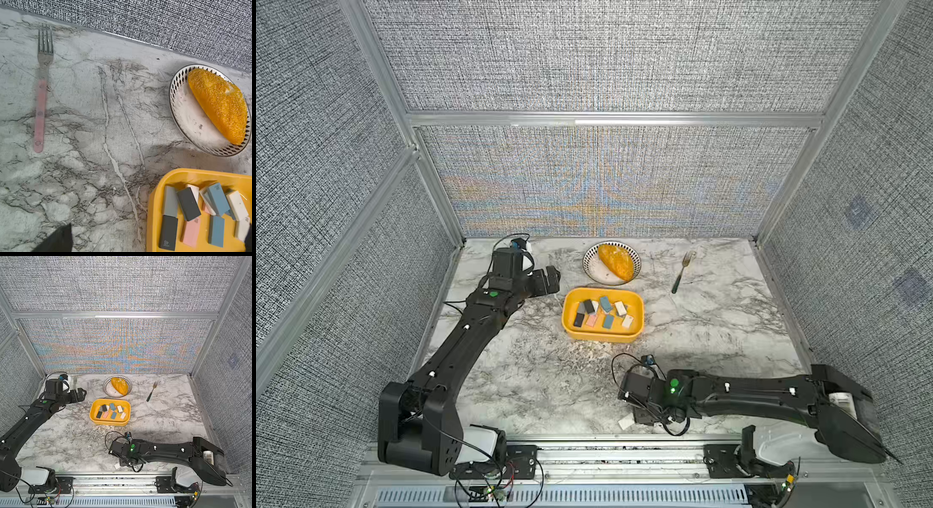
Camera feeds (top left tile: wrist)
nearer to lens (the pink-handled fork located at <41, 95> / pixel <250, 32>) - The pink-handled fork located at <41, 95>.
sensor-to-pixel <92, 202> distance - 10.6 inches.
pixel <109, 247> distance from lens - 9.9 inches.
